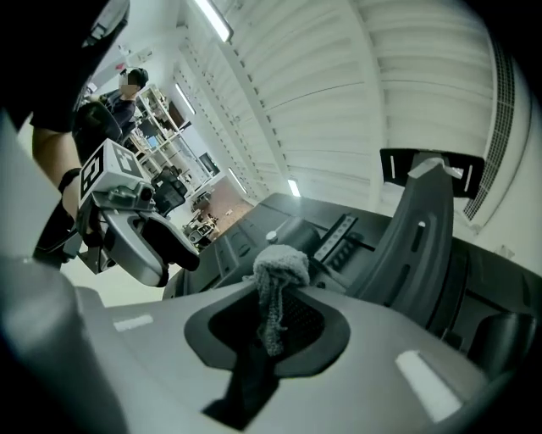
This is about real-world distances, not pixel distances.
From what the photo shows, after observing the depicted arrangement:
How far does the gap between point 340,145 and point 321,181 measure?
2.579 ft

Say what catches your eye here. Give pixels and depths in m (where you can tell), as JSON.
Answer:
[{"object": "person", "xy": [118, 107]}, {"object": "cloth", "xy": [280, 269], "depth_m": 0.093}]

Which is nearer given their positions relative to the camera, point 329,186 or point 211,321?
point 211,321

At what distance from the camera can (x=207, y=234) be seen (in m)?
3.802

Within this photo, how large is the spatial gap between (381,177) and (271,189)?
10.244 ft

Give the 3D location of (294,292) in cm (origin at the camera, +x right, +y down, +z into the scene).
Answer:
(1.6, 5.4, 8.4)

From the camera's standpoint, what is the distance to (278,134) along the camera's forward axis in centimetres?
202.5

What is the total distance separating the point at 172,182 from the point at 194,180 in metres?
2.368

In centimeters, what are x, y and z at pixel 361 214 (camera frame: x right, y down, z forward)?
(22.8, -0.5, 28.7)

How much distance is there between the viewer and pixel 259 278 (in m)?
0.091

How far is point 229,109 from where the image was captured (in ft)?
7.939

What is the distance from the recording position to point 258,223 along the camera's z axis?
469 millimetres

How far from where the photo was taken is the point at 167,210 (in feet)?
6.398

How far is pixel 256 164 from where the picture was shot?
139.47 inches

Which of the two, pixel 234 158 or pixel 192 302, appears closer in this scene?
pixel 192 302

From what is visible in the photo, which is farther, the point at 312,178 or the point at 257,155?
the point at 257,155

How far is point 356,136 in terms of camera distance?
3.598ft

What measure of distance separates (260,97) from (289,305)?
2537mm
